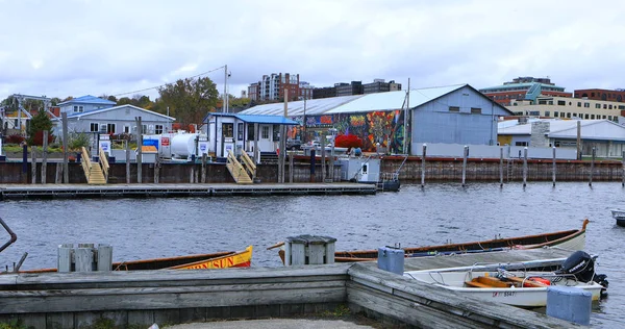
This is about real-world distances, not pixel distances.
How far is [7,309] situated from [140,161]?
141 feet

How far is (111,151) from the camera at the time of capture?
55.9m

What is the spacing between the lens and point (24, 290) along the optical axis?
9.09m

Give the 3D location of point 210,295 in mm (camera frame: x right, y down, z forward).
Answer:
(-1417, 1824, 9688)

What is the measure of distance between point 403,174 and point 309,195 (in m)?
24.0

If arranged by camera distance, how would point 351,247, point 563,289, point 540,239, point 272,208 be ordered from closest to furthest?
1. point 563,289
2. point 540,239
3. point 351,247
4. point 272,208

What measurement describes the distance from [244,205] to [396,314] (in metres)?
36.8

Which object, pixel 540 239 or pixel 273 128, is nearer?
pixel 540 239

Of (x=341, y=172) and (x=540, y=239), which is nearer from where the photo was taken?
(x=540, y=239)

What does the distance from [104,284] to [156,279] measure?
0.68m

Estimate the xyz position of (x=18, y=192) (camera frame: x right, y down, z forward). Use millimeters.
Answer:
(-18472, 1733, 43594)

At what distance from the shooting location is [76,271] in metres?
10.3

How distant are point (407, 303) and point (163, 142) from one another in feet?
190

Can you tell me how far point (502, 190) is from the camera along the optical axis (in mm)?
70375

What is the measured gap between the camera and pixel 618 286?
2320cm

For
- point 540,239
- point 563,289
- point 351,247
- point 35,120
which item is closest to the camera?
point 563,289

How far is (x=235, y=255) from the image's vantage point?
764 inches

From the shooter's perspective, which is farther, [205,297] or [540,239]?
[540,239]

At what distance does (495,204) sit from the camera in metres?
55.2

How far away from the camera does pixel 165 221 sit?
124 ft

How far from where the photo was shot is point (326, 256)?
11.3 meters

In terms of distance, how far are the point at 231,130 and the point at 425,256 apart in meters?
42.3

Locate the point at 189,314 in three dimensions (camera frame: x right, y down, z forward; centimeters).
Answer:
(-172, 209, 966)
